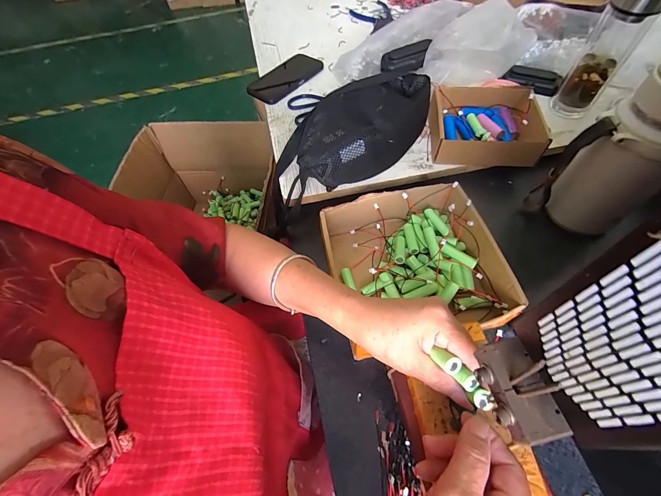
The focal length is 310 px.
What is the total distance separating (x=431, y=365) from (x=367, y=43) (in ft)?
2.078

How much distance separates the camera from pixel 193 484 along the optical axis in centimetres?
19.4

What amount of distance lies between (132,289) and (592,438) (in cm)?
26.4

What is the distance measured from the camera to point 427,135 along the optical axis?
55.3cm

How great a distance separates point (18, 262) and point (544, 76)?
791mm

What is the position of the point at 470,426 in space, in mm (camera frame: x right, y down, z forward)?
(97, 124, 215)

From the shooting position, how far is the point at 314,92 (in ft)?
2.086

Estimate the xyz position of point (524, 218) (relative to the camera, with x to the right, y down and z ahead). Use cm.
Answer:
(32.0, -4.8, 51.0)

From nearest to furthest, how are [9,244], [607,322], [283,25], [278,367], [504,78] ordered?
1. [607,322]
2. [9,244]
3. [278,367]
4. [504,78]
5. [283,25]

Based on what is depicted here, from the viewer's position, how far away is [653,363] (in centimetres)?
10.9

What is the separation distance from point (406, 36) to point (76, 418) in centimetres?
76.5

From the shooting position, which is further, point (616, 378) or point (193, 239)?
point (193, 239)

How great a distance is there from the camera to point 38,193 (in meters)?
0.188

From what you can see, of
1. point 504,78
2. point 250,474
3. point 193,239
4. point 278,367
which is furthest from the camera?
point 504,78

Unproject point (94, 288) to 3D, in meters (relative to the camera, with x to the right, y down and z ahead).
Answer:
(-0.144, 0.024, 0.188)

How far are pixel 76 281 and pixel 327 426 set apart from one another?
11.32 inches

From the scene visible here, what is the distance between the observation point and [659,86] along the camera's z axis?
314 millimetres

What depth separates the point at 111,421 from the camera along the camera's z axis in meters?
0.154

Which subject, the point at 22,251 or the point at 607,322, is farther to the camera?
the point at 22,251

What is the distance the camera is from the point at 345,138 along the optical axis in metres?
0.453

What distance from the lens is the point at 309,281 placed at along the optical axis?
0.297 meters

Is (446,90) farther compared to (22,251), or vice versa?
(446,90)

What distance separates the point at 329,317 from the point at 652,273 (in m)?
0.214
